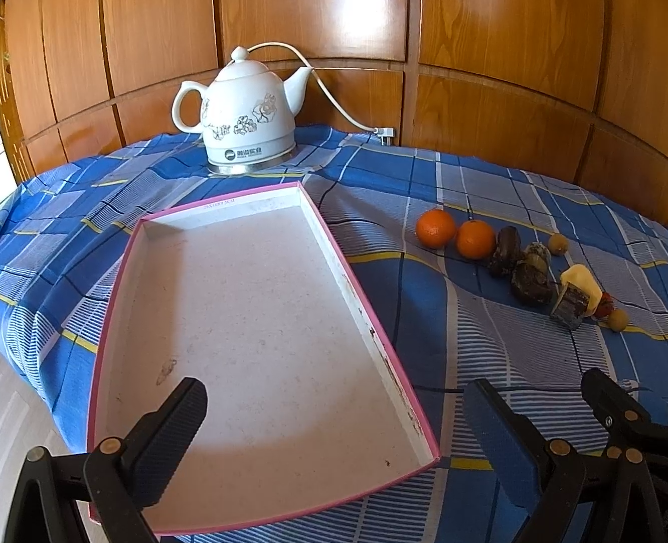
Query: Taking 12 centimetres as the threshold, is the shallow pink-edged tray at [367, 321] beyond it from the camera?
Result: Yes
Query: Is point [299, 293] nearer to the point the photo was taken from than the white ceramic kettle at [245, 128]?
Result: Yes
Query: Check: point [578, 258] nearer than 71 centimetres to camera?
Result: Yes
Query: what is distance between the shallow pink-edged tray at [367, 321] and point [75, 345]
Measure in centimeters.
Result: 25.5
